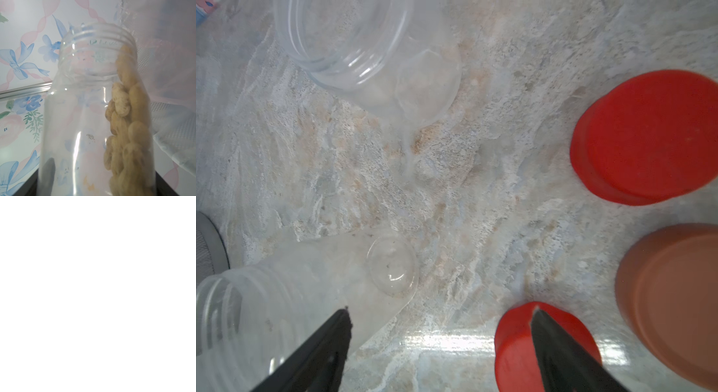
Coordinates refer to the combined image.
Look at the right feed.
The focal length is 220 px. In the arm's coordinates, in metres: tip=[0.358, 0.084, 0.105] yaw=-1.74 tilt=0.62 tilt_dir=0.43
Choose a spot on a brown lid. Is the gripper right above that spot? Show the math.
Brown lid: at (699, 306)
Going straight down, the gripper lands at: (486, 267)
Offset right in the image ~ 0.119 m
Offset up in the image ~ -0.002 m
Image right, in the arm's axes = (cos(yaw), sin(yaw)) = (cos(-1.74), sin(-1.74)) = (-0.168, -0.986)
Image up, in the arm's axes = (-sin(yaw), cos(yaw)) = (0.986, -0.168)
Move = offset right * image right + offset up * image up = 0.119 * (-0.168, -0.986) + (-0.002) * (0.986, -0.168) = (-0.022, -0.117) m
Target = tip + move = (0.358, 0.084) + (-0.022, -0.117) = (0.336, -0.033) m
Distance to move = sqrt((-0.022)**2 + (-0.117)**2) = 0.119 m
Lined up (within 0.02 m)? 0.119 >= 0.02, so no
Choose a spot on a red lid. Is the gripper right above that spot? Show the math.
Red lid: at (655, 136)
Going straight down, the gripper lands at: (486, 267)
Offset right in the image ~ 0.097 m
Offset up in the image ~ 0.083 m
Image right, in the arm's axes = (cos(yaw), sin(yaw)) = (cos(-1.74), sin(-1.74)) = (-0.168, -0.986)
Image up, in the arm's axes = (-sin(yaw), cos(yaw)) = (0.986, -0.168)
Move = offset right * image right + offset up * image up = 0.097 * (-0.168, -0.986) + 0.083 * (0.986, -0.168) = (0.066, -0.110) m
Target = tip + move = (0.358, 0.084) + (0.066, -0.110) = (0.424, -0.026) m
Distance to move = sqrt(0.066**2 + (-0.110)**2) = 0.128 m
Lined up (within 0.02 m)? 0.128 >= 0.02, so no
